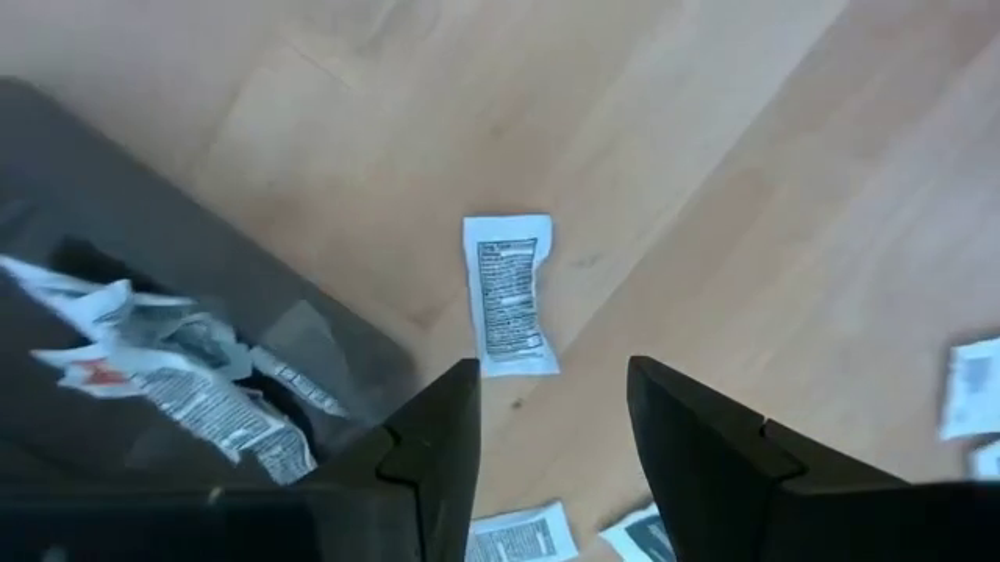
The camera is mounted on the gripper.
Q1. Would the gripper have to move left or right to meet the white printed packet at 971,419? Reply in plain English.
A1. right

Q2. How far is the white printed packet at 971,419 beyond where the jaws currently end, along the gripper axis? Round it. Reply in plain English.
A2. 8 cm forward.

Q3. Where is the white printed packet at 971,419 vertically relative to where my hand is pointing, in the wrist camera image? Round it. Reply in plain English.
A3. I'd say 7 cm down.

